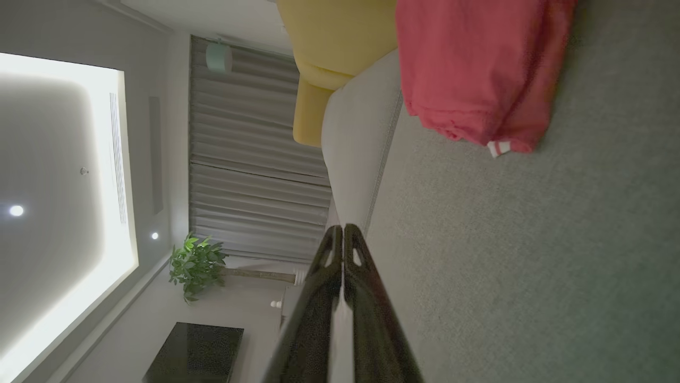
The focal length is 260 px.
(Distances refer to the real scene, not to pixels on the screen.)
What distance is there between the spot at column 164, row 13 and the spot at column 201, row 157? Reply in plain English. The real-world distance between the spot at column 164, row 13 and the spot at column 201, row 157 is approximately 1.76 m.
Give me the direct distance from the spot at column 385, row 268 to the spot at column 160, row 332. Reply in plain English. Going straight from the spot at column 385, row 268 to the spot at column 160, row 332 covers 3.29 m.
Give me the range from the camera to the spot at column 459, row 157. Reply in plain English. Looking through the camera, the spot at column 459, row 157 is about 0.20 m away.
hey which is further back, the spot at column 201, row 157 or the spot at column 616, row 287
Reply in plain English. In this photo, of the spot at column 201, row 157 and the spot at column 616, row 287, the more distant one is the spot at column 201, row 157.
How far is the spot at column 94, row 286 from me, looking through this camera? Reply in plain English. The camera is separated from the spot at column 94, row 286 by 2.61 m.
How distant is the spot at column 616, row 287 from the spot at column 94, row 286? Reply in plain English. Straight-line distance, the spot at column 94, row 286 to the spot at column 616, row 287: 3.72 m.
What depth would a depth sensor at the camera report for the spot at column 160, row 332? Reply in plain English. In camera coordinates, the spot at column 160, row 332 has a depth of 2.68 m.
